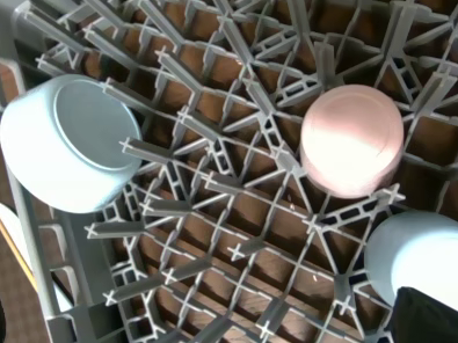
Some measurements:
Before grasping the pinkish-white cup near (351, 126), what lateral and vertical alignment move is needed?
8.8 centimetres right and 1.0 centimetres up in the end effector's frame.
Report the depth value at the pinkish-white cup near (351, 126).
Depth: 22.0 centimetres.
